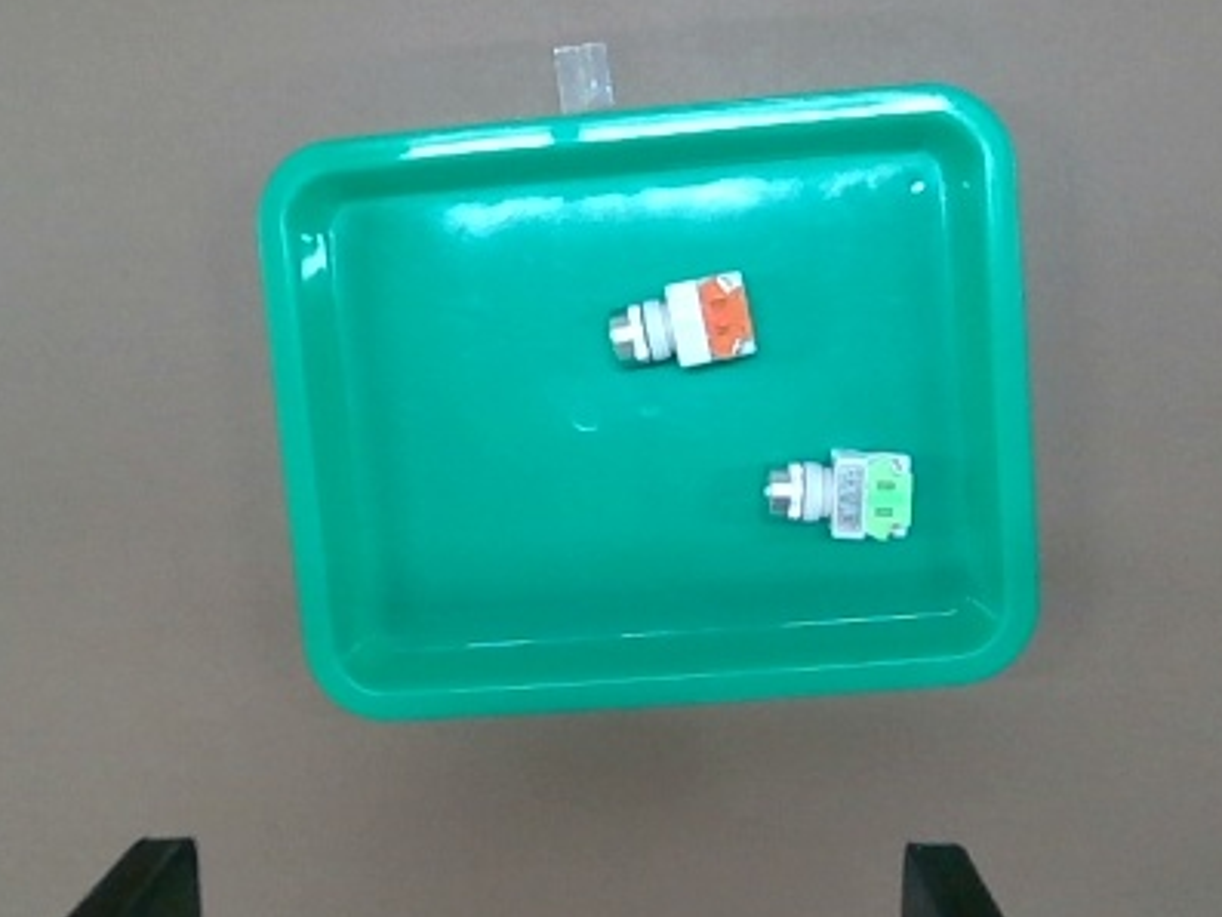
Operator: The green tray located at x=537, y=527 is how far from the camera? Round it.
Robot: 23 inches
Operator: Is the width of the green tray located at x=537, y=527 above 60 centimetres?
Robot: No
